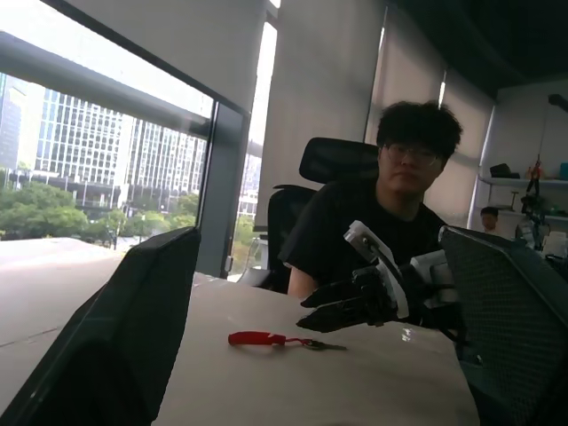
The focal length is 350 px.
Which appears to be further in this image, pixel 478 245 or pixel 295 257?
pixel 295 257

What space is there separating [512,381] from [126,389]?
0.076m

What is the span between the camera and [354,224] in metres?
0.382

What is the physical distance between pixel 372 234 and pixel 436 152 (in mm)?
567

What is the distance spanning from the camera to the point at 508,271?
71mm

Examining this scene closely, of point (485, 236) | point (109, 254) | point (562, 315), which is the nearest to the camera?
point (562, 315)

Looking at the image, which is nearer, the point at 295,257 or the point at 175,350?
the point at 175,350

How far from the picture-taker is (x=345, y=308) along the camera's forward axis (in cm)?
35.7

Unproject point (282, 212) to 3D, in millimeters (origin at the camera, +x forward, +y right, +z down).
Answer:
(1040, 1, -8)

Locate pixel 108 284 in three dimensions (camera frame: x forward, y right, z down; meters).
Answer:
(0.066, -0.033, 0.013)

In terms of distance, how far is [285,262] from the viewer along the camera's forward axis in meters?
0.889

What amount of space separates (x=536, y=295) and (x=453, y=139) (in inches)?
34.66

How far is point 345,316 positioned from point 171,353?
29.8 cm

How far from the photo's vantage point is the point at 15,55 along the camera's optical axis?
3.802 feet

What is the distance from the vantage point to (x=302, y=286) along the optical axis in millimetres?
863

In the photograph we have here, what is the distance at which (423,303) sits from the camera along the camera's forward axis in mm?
359

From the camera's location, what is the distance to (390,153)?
863 mm

